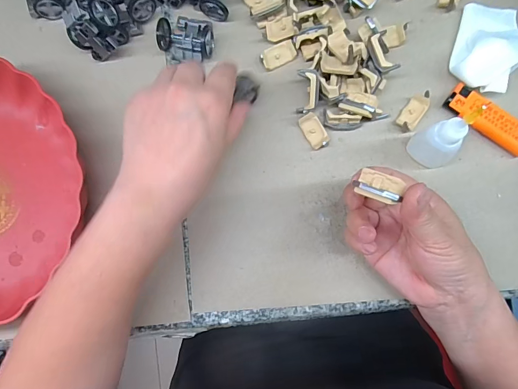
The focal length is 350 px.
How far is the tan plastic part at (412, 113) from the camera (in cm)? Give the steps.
Edges: (428, 91), (401, 129)
Actual size: about 4.2 cm
Size in the image = sqrt((428 - 401)^2 + (129 - 91)^2) = 47 px
Distance from the camera = focal length * actual size / size in the image = 350 * 4.2 / 47 = 31.3 cm
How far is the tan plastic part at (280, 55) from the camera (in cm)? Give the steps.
Edges: (261, 62), (295, 48)
Actual size: about 3.5 cm
Size in the image = sqrt((295 - 261)^2 + (62 - 48)^2) = 37 px
Distance from the camera = focal length * actual size / size in the image = 350 * 3.5 / 37 = 33.1 cm
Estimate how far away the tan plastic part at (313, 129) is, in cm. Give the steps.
Edges: (304, 114), (323, 147)
Actual size: about 3.5 cm
Size in the image = sqrt((323 - 304)^2 + (147 - 114)^2) = 38 px
Distance from the camera = focal length * actual size / size in the image = 350 * 3.5 / 38 = 32.2 cm
